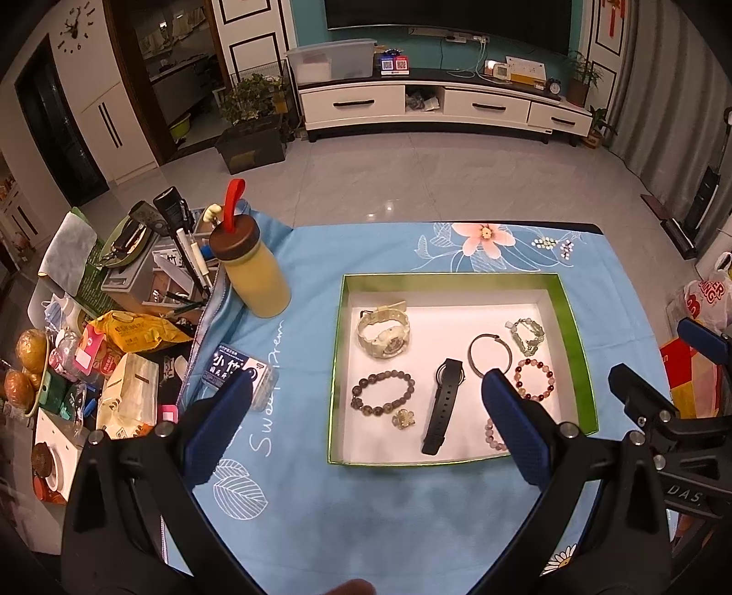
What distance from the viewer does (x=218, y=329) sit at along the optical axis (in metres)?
0.326

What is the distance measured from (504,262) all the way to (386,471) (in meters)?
0.343

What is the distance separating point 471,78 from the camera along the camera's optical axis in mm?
1272

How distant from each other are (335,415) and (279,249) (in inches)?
11.56

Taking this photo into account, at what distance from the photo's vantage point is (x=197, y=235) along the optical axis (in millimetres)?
361

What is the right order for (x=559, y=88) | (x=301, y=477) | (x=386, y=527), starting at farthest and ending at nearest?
(x=559, y=88)
(x=301, y=477)
(x=386, y=527)

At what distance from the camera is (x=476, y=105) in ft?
4.414

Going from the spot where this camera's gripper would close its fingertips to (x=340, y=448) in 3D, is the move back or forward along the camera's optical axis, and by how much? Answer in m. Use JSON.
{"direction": "forward", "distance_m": 0.123}

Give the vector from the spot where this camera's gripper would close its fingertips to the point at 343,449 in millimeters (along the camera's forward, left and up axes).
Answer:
(143, 24, -141)

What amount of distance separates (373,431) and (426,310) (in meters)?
0.169

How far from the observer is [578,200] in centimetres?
119.1

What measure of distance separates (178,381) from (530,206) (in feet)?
4.825

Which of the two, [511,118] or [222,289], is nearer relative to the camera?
[222,289]

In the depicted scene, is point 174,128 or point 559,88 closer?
point 559,88

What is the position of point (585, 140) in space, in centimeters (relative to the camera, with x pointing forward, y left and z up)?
(151.8, -180.4, 122.8)

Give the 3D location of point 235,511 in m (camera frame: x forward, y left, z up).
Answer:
(0.228, 0.154, -0.261)

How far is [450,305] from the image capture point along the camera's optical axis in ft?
1.190

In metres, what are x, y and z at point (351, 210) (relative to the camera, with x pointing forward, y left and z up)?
(1.185, 0.061, 0.344)

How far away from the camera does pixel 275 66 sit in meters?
1.303

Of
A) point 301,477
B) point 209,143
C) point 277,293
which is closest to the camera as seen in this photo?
point 301,477

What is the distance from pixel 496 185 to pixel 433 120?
602 millimetres

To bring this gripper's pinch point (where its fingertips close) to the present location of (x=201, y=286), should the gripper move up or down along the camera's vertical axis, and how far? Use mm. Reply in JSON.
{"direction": "up", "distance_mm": 39}

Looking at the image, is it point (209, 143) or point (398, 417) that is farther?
point (209, 143)

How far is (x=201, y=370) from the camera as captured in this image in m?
0.302

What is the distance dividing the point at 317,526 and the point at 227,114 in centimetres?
196.3

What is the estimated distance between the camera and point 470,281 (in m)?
0.319

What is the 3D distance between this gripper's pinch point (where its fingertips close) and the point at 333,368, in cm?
13.6
